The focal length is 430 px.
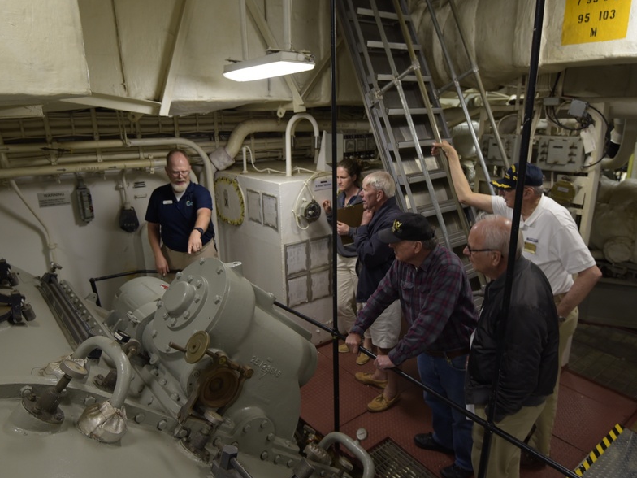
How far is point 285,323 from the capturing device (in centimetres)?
238

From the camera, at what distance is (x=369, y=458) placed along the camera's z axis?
2280 millimetres

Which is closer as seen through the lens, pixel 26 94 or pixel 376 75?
pixel 26 94

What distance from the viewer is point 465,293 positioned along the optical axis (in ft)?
8.61

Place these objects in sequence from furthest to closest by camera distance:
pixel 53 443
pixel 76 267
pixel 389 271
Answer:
pixel 76 267
pixel 389 271
pixel 53 443

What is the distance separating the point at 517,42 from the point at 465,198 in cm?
132

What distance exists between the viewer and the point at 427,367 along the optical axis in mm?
3059

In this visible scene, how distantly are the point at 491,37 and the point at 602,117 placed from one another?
1128 millimetres

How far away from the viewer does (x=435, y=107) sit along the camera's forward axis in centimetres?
412

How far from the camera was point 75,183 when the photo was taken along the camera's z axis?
172 inches

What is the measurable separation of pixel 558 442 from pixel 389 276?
1981 millimetres

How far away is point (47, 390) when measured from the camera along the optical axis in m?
1.39

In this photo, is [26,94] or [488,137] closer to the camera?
[26,94]

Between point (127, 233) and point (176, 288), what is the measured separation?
118 inches

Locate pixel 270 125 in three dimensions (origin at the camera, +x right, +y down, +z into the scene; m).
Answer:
(-0.56, -1.31, 5.07)

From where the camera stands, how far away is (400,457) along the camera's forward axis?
10.4 ft

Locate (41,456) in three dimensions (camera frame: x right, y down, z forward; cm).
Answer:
(-84, 66, 128)

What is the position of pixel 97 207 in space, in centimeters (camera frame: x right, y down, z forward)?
(-235, -33, 456)

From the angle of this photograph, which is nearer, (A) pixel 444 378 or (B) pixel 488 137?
(A) pixel 444 378

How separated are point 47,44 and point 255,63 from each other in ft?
5.51

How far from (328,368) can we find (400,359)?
2068 mm

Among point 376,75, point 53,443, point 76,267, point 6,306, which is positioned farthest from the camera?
point 76,267

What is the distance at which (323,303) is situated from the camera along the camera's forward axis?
4.83m
